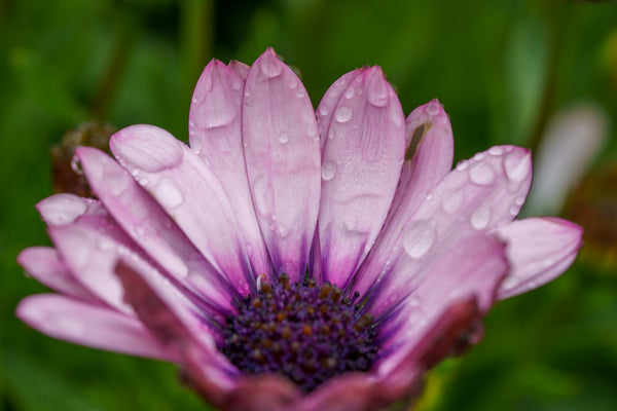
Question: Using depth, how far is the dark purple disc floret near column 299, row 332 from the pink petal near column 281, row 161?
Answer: around 1.6 cm

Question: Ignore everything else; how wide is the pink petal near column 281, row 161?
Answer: around 0.6 cm

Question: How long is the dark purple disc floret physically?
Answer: around 1.3 cm

